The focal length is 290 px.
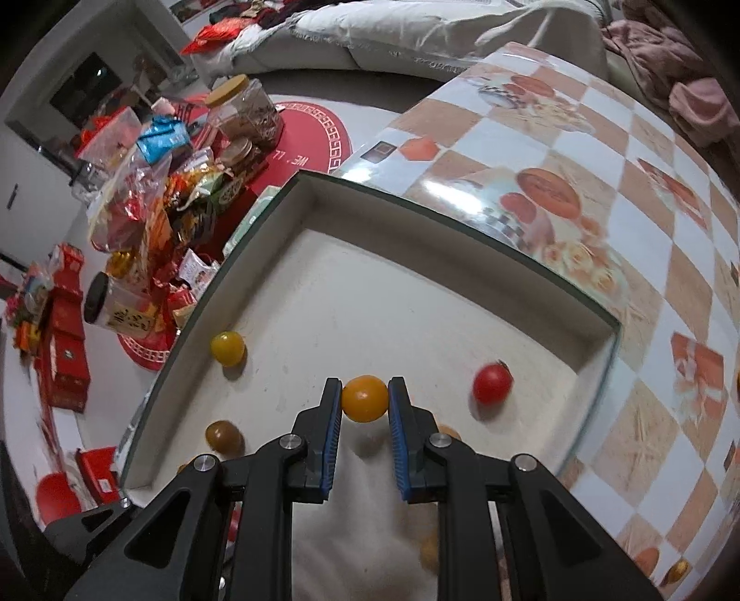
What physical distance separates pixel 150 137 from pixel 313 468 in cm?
77.2

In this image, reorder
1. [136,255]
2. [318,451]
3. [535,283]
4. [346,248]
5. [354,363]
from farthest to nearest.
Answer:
[136,255], [346,248], [354,363], [535,283], [318,451]

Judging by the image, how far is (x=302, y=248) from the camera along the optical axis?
187 mm

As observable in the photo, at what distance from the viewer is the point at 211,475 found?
5.7 cm

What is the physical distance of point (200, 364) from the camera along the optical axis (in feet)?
0.576

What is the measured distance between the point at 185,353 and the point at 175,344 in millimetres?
12

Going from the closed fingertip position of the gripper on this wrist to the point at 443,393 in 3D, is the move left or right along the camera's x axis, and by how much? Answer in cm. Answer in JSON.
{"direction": "right", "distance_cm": 4.0}

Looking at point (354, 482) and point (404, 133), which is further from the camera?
point (404, 133)

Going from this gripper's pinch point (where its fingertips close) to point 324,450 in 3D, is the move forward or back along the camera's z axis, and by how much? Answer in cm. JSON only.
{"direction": "back", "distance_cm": 5.6}

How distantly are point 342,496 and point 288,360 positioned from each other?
0.085 metres

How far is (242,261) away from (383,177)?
0.381 feet

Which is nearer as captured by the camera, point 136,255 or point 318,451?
point 318,451

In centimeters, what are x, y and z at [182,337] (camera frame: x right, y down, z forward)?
(-11.3, 1.4, 15.3)

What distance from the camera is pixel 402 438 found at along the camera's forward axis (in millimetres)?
78

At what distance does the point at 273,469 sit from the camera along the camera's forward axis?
0.204 ft

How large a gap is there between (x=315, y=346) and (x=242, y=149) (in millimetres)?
512

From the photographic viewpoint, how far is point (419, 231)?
0.153 meters

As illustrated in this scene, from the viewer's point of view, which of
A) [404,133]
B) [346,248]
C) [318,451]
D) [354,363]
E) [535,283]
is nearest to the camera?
[318,451]

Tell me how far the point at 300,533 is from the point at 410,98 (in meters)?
1.401

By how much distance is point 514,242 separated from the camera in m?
0.154

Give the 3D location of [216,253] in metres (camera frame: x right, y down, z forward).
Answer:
(-0.243, -0.104, 0.420)

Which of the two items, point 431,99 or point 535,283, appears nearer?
point 535,283

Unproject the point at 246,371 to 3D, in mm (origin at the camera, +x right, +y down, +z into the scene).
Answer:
(-74, 35, 169)

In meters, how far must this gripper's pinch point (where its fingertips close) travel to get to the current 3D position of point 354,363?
0.028

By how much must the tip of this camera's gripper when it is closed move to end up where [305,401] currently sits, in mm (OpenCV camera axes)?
(-34, 12, 25)

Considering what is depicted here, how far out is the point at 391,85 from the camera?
3.403 ft

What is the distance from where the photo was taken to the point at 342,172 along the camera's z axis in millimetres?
203
